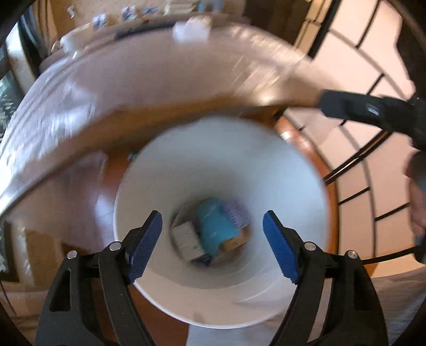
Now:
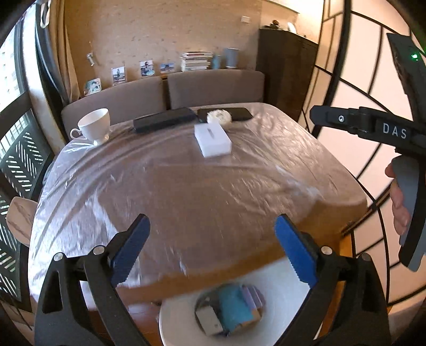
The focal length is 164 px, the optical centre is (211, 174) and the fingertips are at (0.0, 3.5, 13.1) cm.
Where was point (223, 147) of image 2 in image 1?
[199, 36]
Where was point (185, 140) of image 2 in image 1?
[162, 37]
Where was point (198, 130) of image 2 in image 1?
[175, 30]
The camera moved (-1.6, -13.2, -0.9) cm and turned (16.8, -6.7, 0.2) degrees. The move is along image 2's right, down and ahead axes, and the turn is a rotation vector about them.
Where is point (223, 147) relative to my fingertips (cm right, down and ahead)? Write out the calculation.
Same point in image 1: (199, 36)
Lens distortion: too large to triangulate
Depth ≈ 28.5 cm
Right of the camera = (x - centre x) · depth / focal length = (223 - 211) · 28.5 / 164 = 2.1 cm
Down from the camera = (y - centre y) · depth / focal length = (147 - 174) · 28.5 / 164 = -4.7 cm
From the fingertips = (right, down, depth) - fingertips = (2.1, -4.7, 28.5) - (0.0, 3.5, 13.1) = (2.1, -8.2, 15.4) cm
If I closed now, would that point be between the fingertips? no
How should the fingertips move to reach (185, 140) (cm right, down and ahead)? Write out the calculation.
Same point in image 1: (162, 37)
Lens distortion: too large to triangulate
Depth ≈ 32.9 cm
Right of the camera ≈ -5.3 cm
Down from the camera ≈ -7.0 cm
From the fingertips = (right, down, depth) - fingertips = (-5.3, -7.0, 32.9) - (0.0, 3.5, 13.1) = (-5.3, -10.5, 19.8) cm
If I closed now, would that point be between the fingertips? no
